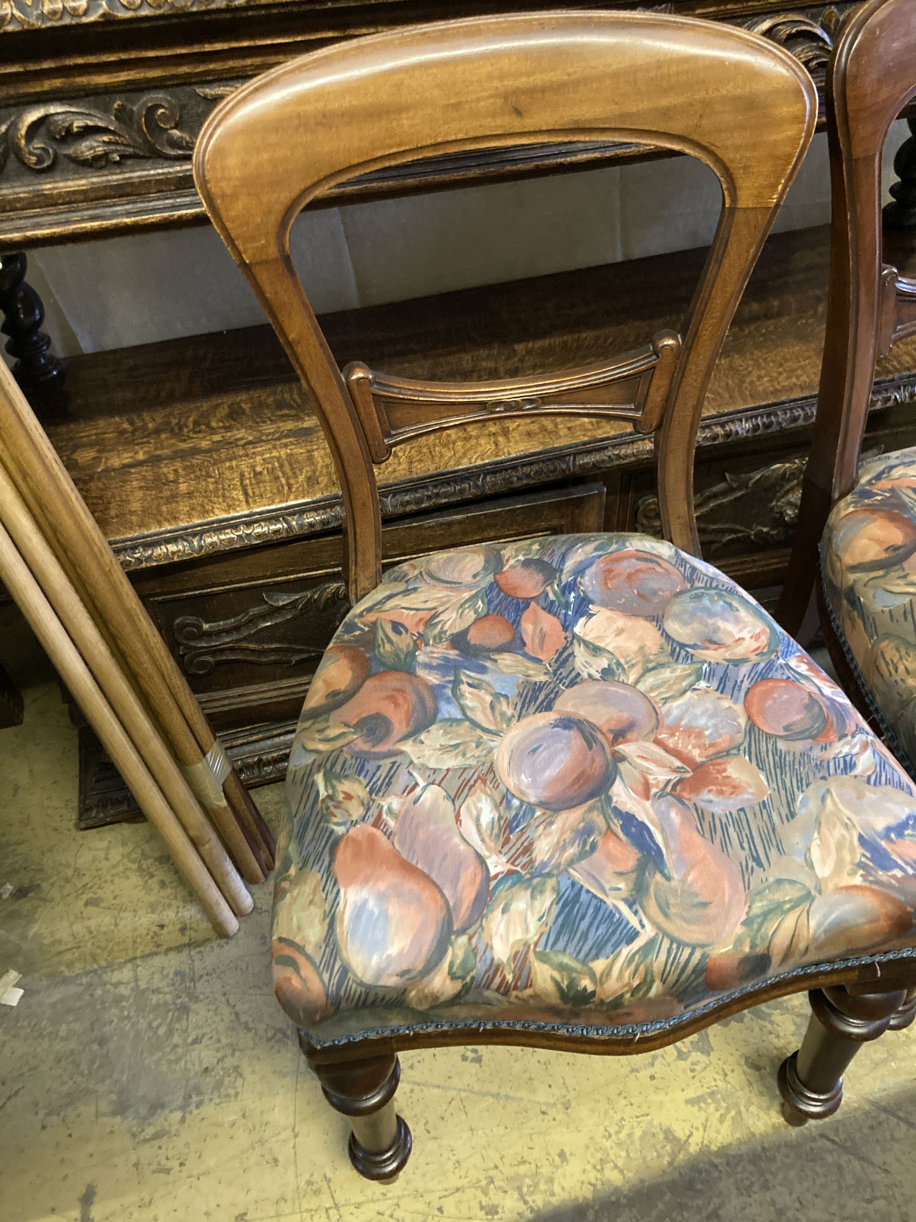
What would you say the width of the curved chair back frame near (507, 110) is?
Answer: Just about 38.8 cm.
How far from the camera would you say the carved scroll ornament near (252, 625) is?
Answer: The camera is 112.4 cm from the carved scroll ornament near (252, 625).
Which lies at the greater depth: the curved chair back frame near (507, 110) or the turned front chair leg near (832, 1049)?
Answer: The turned front chair leg lies farther out.
